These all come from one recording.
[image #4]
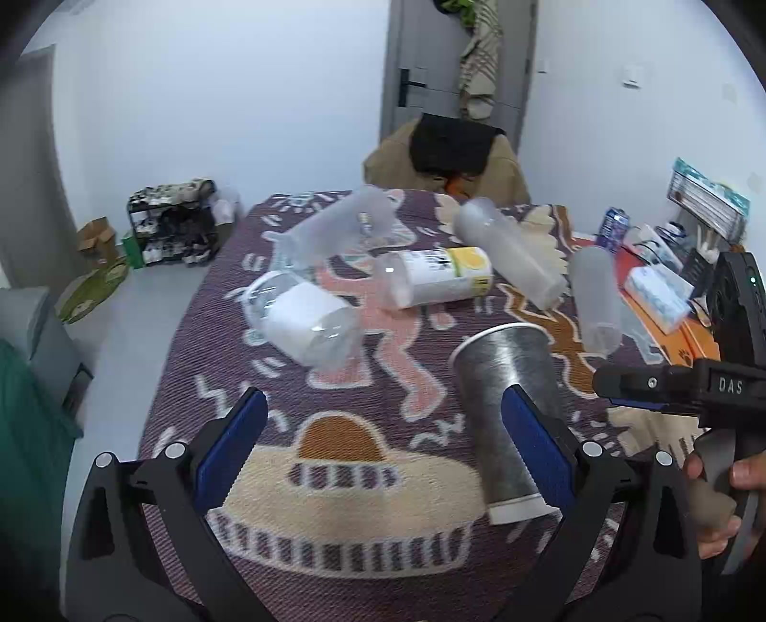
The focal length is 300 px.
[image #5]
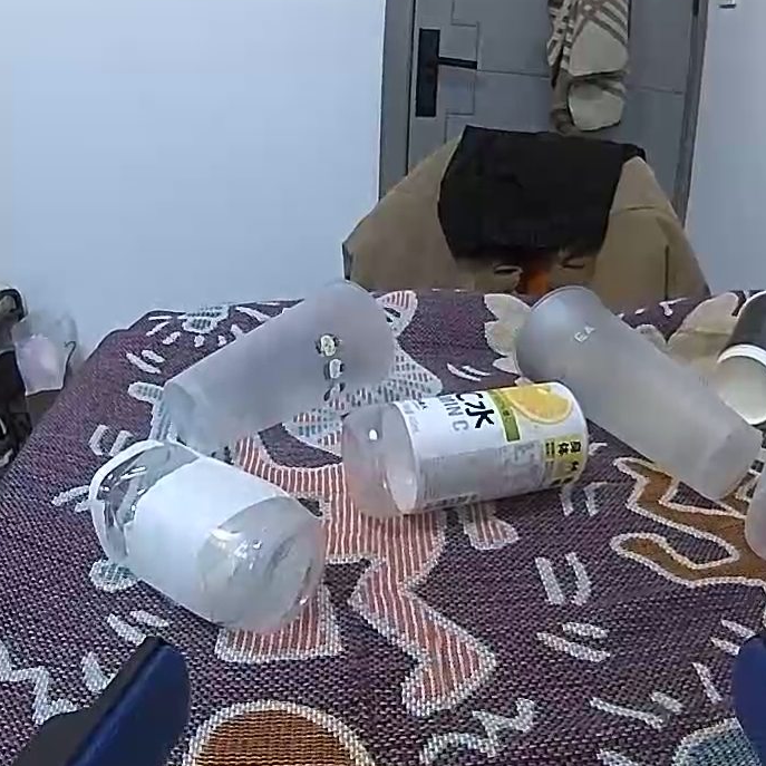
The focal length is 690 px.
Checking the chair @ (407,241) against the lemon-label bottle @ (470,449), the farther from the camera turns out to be the chair.
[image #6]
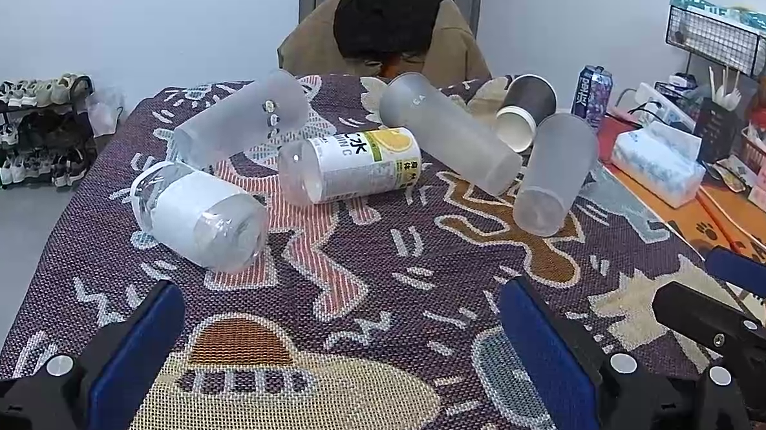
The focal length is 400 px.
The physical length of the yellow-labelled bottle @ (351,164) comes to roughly 13.8cm.
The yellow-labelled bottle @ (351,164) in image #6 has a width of 6.0cm.
